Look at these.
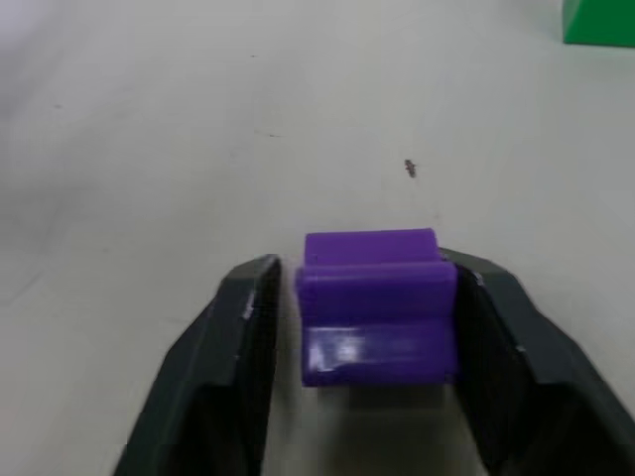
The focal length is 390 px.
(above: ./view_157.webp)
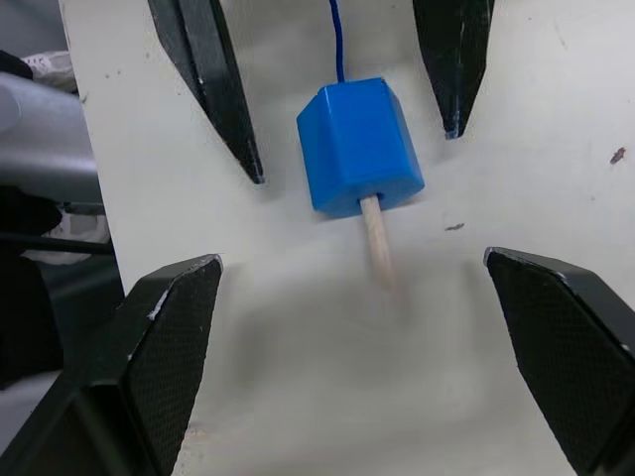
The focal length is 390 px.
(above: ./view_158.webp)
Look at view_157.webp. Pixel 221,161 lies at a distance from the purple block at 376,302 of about 79 mm.
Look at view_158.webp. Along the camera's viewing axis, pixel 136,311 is 66 mm out.
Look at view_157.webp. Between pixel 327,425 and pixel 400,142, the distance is 88 mm.
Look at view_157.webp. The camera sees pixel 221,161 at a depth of 130 mm.
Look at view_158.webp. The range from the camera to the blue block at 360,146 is 102 mm.
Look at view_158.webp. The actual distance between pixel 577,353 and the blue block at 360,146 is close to 66 mm.
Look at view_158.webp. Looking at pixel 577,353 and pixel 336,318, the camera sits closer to pixel 577,353.
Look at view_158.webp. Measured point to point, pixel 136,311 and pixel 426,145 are 98 mm apart.
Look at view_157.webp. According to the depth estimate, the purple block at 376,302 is 76 mm from the camera.
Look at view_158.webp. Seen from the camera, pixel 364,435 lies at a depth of 108 mm.
